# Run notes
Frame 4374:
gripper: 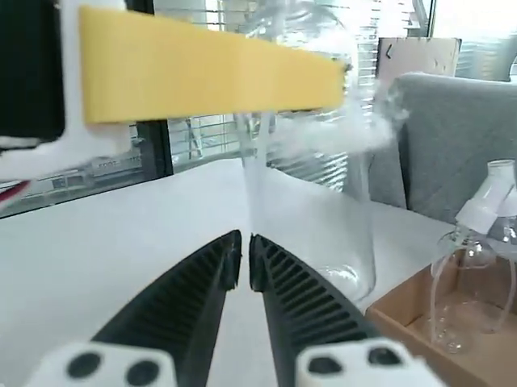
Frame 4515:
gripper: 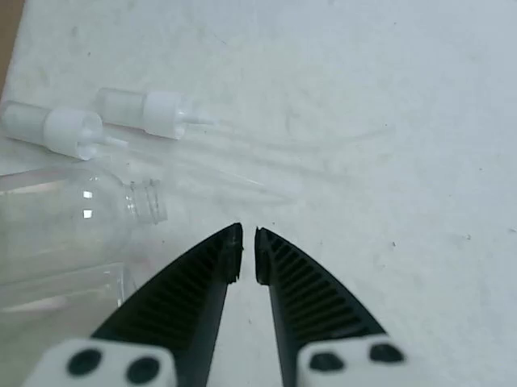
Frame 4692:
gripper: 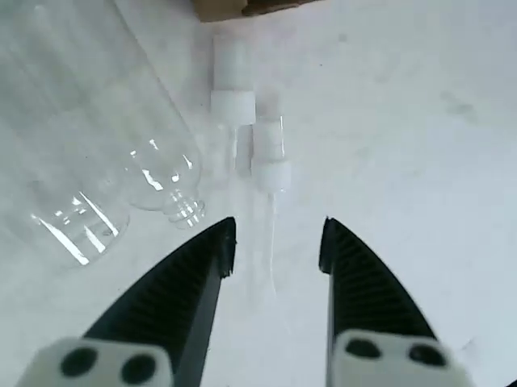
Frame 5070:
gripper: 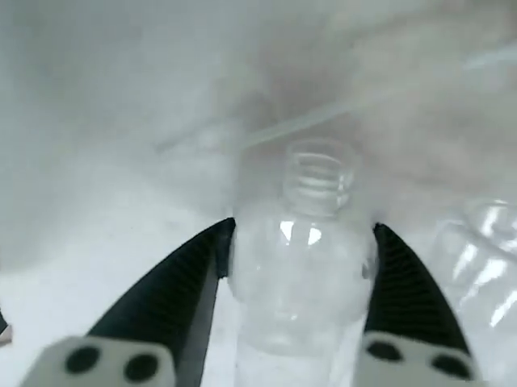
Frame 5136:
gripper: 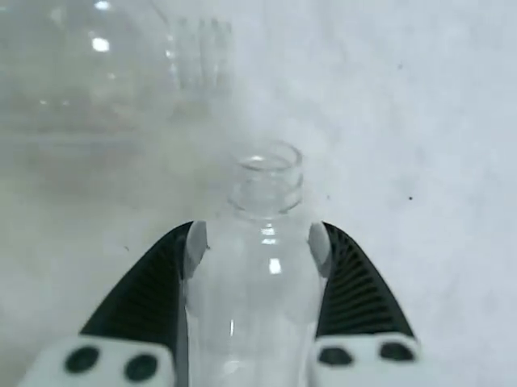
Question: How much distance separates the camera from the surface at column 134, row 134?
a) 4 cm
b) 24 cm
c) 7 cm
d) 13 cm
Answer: d

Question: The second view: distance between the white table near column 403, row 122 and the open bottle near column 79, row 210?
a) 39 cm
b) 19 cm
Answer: b

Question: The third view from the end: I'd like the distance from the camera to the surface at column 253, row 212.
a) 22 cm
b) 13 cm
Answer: a

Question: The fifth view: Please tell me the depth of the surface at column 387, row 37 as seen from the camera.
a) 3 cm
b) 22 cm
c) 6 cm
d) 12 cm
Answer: d

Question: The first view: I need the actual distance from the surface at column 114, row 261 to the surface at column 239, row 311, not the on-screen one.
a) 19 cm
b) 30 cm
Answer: a

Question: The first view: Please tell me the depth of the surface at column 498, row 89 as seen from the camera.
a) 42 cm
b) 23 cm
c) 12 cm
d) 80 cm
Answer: a

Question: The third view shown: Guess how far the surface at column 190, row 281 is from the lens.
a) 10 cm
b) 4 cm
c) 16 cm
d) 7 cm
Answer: a

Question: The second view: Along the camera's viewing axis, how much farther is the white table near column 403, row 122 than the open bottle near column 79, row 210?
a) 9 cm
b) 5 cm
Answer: b

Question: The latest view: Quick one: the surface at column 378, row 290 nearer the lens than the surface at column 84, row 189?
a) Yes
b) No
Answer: a

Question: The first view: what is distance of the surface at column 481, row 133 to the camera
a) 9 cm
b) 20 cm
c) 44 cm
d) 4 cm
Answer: c

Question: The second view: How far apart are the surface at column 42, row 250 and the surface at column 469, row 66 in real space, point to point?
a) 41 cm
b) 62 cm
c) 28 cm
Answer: c

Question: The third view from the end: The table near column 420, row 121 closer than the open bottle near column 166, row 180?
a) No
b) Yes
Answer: a

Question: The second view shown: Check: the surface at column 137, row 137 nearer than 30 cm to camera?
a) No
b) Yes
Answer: b

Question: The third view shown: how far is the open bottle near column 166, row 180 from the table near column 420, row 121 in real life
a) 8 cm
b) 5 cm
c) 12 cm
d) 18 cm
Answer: d

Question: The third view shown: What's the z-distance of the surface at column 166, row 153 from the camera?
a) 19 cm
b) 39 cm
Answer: a

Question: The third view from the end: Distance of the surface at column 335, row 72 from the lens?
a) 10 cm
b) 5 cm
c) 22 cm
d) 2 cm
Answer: c

